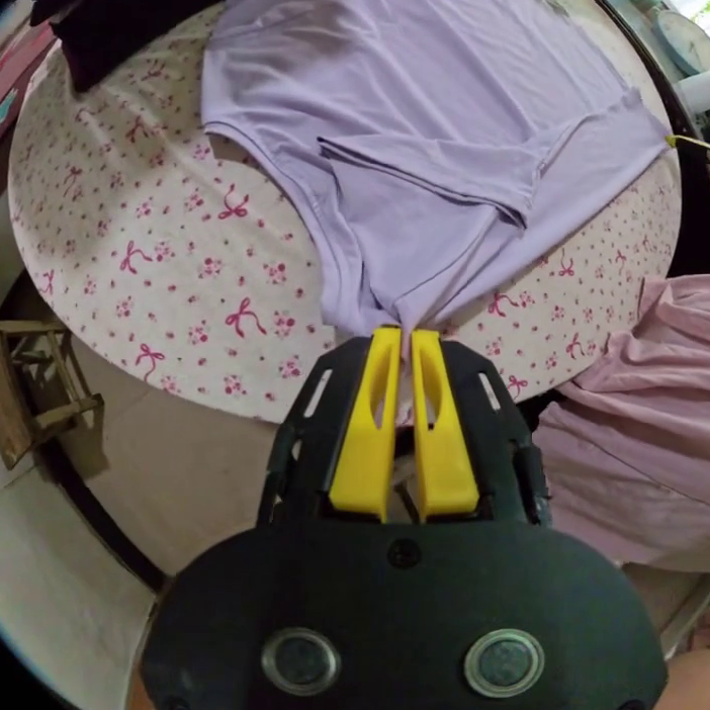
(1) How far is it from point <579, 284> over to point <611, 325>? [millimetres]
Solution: 89 millimetres
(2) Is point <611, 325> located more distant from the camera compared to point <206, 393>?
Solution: yes
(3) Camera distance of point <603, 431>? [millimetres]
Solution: 251 millimetres
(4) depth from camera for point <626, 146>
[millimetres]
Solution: 239 millimetres
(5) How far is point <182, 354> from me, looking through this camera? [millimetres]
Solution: 232 millimetres
